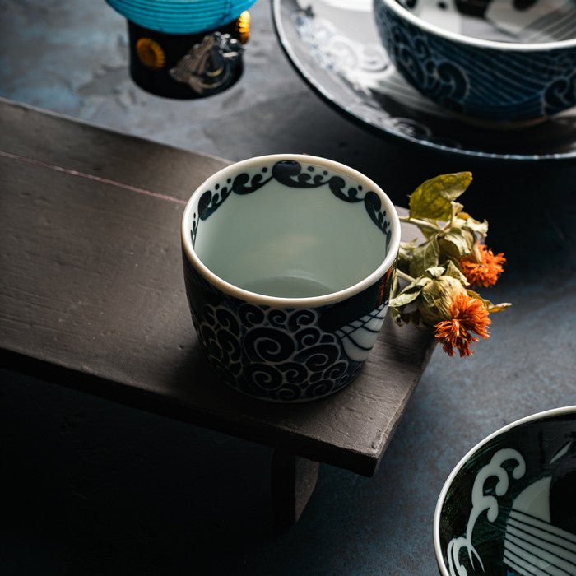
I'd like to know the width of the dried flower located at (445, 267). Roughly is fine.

About 0.04 meters across.

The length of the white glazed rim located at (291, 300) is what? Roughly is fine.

It measures roughly 0.08 meters.

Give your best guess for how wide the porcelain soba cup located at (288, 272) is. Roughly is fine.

Looks like 0.08 meters.

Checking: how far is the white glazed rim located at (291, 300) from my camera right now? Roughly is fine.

The white glazed rim located at (291, 300) sits about 0.43 meters away.

